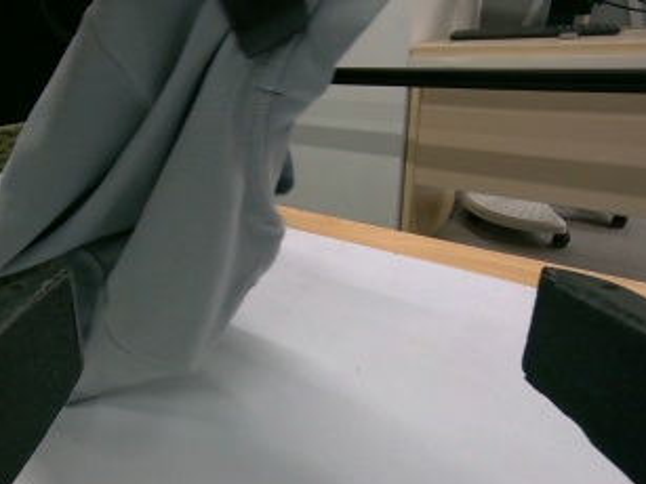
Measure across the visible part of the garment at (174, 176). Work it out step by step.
Real size ≈ 12.1 cm
Endpoints: (30, 114), (281, 222)
Apparent size = √((281 - 30)² + (222 - 114)²) = 273 px
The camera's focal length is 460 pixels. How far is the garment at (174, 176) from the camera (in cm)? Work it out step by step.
Depth = focal length · real size / apparent size = 460 · 12.1 / 273 = 20.4 cm
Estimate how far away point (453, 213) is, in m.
1.981
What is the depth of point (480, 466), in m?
0.237
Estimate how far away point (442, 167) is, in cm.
139.1
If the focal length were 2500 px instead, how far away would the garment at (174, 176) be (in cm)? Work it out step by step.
Depth = focal length · real size / apparent size = 2500 · 12.1 / 273 = 110.8 cm
